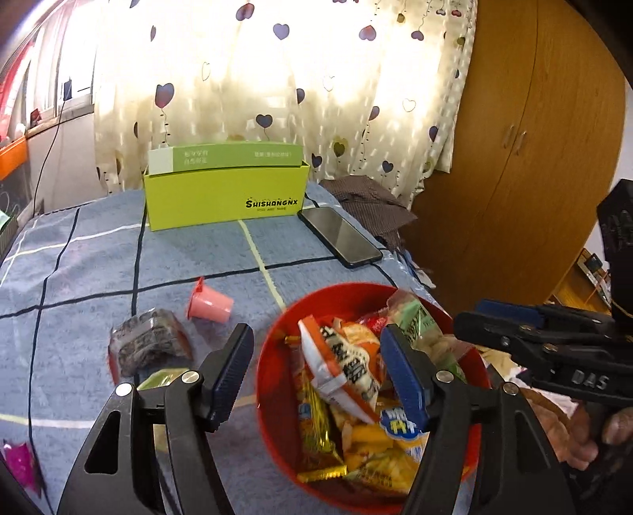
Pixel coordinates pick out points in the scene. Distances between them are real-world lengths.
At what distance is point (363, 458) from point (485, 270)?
900 mm

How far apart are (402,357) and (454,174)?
98.3 cm

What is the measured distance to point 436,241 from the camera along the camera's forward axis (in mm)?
954

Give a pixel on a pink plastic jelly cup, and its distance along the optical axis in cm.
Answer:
(210,305), 21.9 cm

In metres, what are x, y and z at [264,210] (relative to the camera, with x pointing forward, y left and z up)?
(0.403, 0.086, 0.094)

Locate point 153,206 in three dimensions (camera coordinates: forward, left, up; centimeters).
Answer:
(29.9, 24.2, 9.0)

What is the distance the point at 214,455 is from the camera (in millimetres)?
136

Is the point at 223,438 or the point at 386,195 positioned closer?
the point at 223,438

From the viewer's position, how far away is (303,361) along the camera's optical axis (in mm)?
193

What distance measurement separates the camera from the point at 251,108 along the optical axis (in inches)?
21.26

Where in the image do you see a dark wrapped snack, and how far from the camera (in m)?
(148, 345), 0.172 m

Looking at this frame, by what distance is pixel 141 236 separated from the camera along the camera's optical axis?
0.306 meters

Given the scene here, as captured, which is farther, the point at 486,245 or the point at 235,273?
the point at 486,245

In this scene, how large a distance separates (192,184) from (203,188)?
0.77 inches

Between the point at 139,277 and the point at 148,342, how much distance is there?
11.8 centimetres

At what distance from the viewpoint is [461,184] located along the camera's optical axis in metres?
0.795

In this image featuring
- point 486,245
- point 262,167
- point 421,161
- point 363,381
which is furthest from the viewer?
point 421,161

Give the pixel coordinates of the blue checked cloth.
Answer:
(79, 277)

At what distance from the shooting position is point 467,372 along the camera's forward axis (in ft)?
0.656

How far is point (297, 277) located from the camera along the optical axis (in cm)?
31.3
